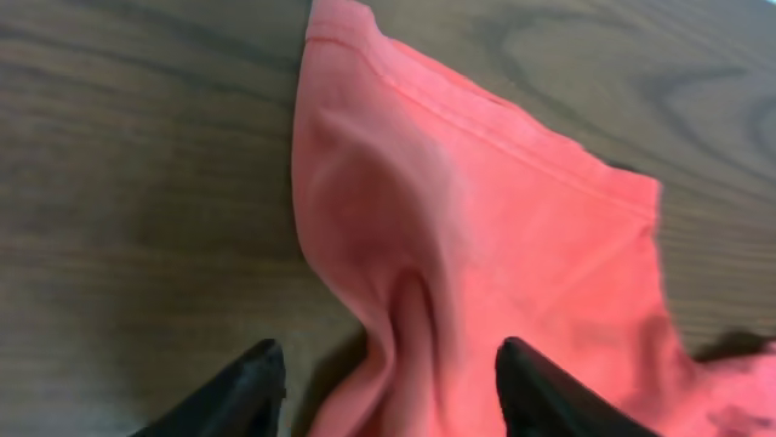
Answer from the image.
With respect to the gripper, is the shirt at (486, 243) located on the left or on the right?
Right
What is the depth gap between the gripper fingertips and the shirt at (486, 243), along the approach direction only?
7.6 cm
